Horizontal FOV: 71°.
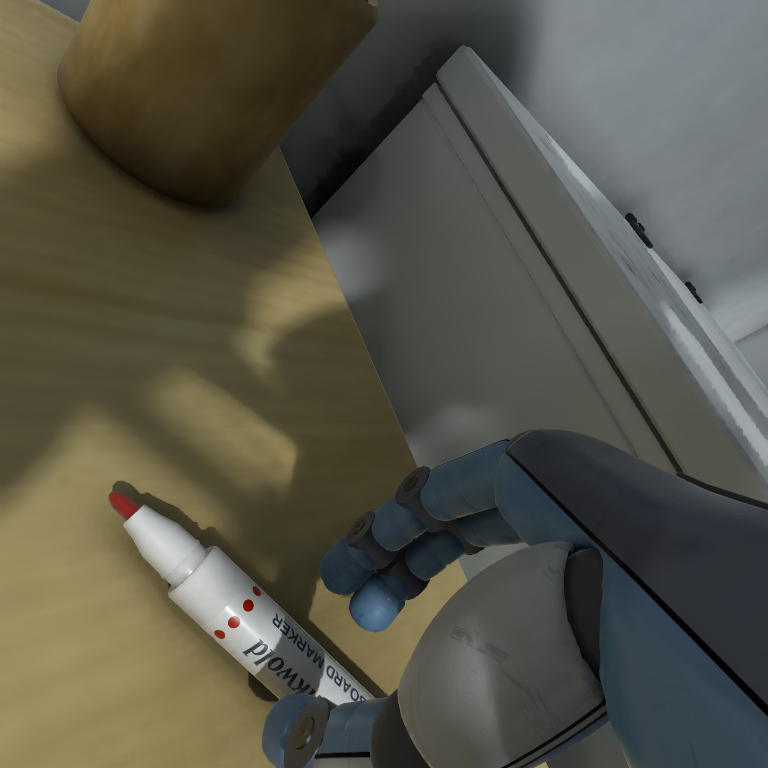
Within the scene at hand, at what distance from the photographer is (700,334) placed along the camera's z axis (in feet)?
1.461

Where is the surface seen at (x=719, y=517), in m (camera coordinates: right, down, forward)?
(0.042, 0.017, 0.066)

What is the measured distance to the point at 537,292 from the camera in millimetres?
286

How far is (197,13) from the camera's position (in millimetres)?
179

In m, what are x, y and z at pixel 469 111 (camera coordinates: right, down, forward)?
(0.051, -0.162, 0.316)

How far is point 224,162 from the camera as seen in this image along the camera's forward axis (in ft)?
0.731

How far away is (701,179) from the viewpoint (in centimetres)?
64.5

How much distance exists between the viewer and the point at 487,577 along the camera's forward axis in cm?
8.1

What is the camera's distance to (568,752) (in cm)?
26.2

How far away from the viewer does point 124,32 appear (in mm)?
188

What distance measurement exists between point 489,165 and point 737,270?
0.939 m

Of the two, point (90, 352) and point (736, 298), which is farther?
point (736, 298)

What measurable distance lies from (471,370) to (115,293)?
0.628 ft

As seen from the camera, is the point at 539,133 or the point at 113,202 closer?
the point at 113,202

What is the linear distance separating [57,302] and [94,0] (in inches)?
4.78

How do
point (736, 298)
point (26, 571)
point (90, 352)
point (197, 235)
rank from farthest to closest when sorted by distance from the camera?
point (736, 298) > point (197, 235) > point (90, 352) > point (26, 571)

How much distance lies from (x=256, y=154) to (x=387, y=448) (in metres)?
0.141

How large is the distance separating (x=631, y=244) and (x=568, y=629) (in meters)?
0.422

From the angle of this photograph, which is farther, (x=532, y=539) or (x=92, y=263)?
(x=92, y=263)

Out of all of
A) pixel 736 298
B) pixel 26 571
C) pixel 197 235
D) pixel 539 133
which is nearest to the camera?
pixel 26 571

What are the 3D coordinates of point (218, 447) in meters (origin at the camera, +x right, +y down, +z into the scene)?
(-0.055, 0.021, 0.178)

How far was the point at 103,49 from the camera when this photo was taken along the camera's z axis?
194mm

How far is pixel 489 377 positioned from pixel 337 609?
0.539 feet
